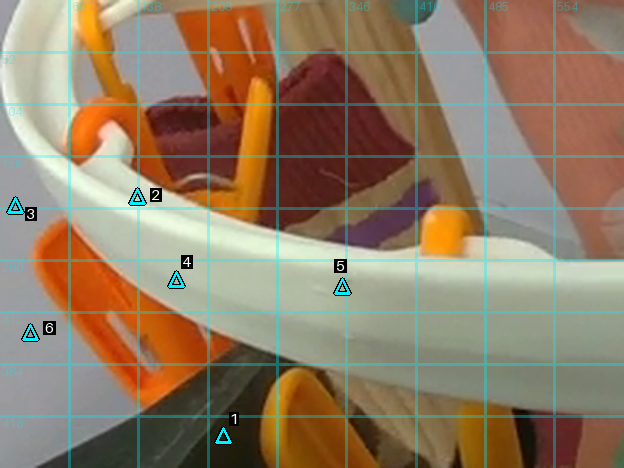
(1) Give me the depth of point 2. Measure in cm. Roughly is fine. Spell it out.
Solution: Fifteen centimetres.
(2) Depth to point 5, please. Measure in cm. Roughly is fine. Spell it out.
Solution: Eleven centimetres.
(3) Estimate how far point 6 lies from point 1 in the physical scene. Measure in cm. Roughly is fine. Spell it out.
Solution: Seventy-two centimetres.
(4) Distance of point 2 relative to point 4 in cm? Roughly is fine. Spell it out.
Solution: Two centimetres.
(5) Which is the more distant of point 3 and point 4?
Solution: Point 3.
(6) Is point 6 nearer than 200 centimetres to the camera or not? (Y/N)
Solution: Y.
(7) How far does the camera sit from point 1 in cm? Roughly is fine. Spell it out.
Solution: Eleven centimetres.
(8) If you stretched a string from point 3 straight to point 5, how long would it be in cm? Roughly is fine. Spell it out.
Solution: Sixty-nine centimetres.
